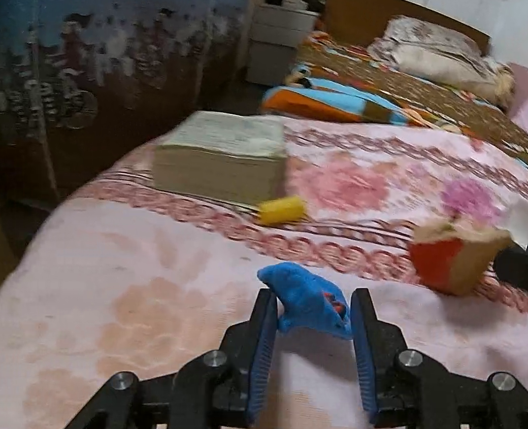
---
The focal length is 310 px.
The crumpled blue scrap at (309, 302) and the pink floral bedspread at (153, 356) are 71 mm apart.
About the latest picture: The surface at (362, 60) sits 1651 mm from the camera.
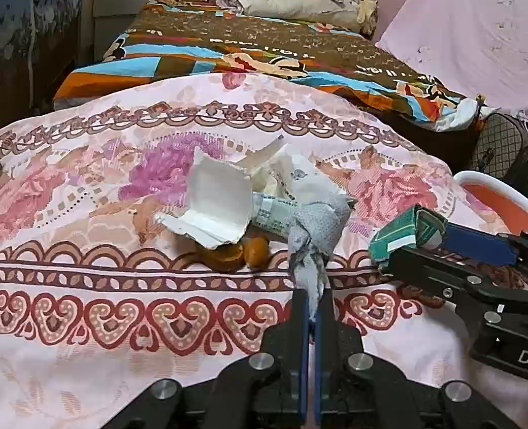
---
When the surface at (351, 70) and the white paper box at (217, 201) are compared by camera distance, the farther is the surface at (351, 70).
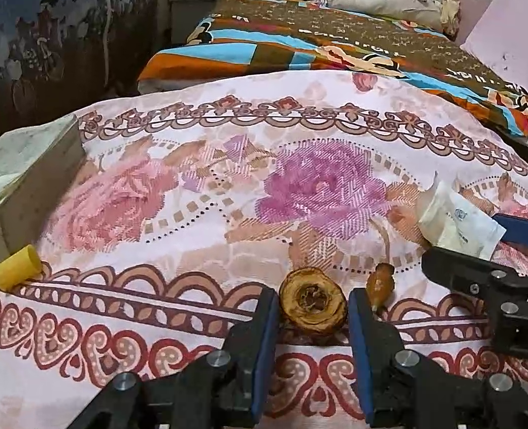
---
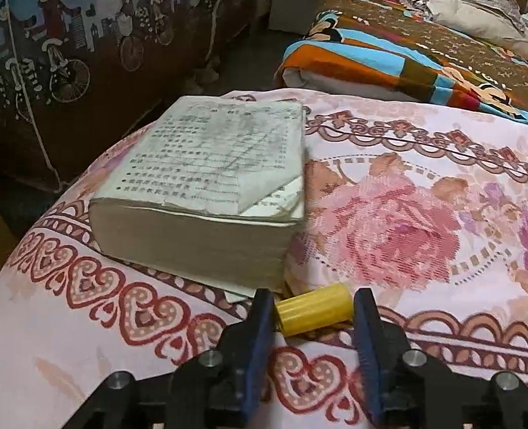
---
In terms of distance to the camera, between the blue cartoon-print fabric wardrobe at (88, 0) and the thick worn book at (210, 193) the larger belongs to the blue cartoon-print fabric wardrobe.
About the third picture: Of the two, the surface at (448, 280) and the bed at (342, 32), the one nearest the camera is the surface at (448, 280).
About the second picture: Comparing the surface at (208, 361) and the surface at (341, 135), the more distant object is the surface at (341, 135).
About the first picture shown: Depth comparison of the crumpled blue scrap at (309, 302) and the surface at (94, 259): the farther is the surface at (94, 259).
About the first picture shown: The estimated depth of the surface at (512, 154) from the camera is 820 mm.
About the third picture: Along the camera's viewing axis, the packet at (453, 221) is 155 mm out.
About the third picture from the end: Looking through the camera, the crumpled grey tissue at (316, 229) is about 128 mm away.
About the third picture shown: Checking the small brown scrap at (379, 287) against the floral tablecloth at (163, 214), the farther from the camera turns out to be the floral tablecloth.
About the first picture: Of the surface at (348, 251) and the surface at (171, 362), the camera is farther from the surface at (348, 251).
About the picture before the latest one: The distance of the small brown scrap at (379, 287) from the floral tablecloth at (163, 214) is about 113 mm.
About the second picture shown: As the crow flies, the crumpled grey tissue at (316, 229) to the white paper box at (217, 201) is 61 mm.
